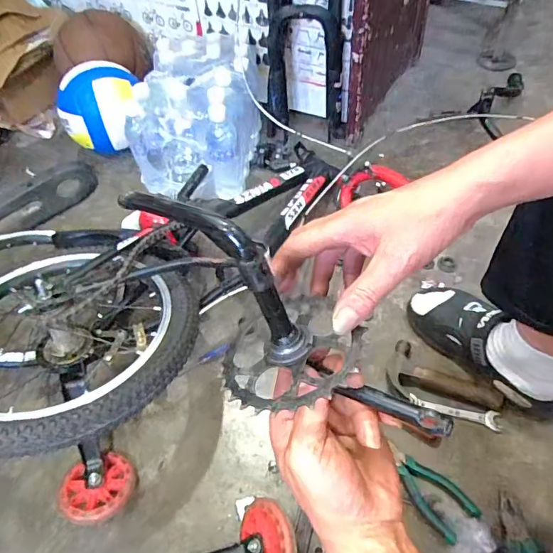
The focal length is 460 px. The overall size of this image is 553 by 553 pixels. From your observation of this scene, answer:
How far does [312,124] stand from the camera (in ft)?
3.76

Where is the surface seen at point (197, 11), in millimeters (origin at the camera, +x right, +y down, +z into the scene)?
(-188, -628, 1084)

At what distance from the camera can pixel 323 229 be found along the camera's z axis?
33.8 cm

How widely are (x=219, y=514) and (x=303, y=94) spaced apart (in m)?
0.94

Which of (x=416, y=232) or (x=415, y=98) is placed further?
(x=415, y=98)

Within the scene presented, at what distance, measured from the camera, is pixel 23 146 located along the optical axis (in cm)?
118.0

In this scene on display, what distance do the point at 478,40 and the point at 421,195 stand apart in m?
1.37

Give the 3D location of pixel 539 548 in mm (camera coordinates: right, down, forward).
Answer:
(321, 332, 558)

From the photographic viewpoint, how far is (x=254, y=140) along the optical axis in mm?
1147

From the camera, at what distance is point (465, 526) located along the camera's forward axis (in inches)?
23.53

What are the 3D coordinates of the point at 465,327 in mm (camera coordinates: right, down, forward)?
(293, 79, 706)

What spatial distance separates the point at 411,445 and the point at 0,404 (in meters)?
0.66

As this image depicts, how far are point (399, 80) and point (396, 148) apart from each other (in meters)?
0.28

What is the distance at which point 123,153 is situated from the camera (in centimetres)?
108.3

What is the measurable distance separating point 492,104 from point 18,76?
1157 mm

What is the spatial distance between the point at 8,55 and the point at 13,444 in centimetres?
105.7

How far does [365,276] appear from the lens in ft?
1.02

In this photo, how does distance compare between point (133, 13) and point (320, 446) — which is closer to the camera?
point (320, 446)

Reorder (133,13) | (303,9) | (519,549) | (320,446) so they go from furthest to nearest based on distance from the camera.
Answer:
(133,13) > (303,9) > (519,549) > (320,446)

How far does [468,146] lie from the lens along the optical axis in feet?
3.46

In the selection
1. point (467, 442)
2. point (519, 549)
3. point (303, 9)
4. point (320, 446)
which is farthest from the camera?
point (303, 9)

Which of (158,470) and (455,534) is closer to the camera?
(455,534)

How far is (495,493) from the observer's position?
0.62 m
